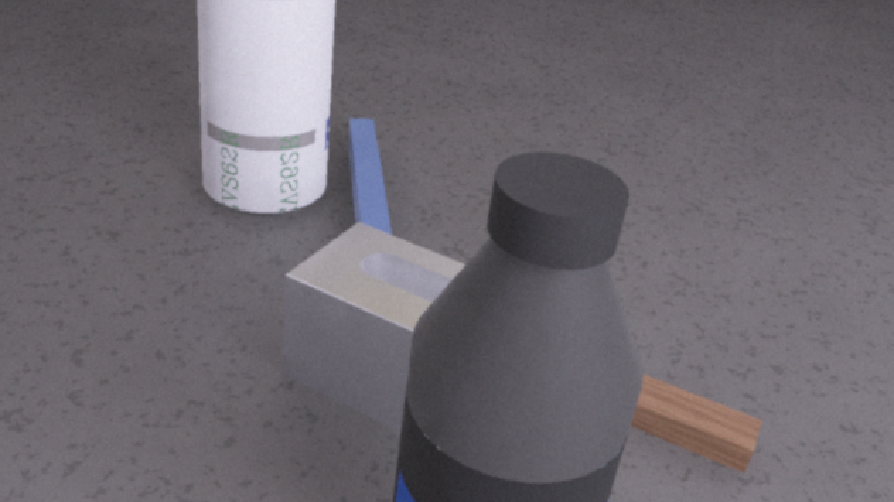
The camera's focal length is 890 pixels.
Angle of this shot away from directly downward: 58°
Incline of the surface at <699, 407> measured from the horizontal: 0°
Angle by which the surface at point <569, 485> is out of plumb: 1°
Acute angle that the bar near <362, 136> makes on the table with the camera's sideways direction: 82°
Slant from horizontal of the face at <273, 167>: 90°
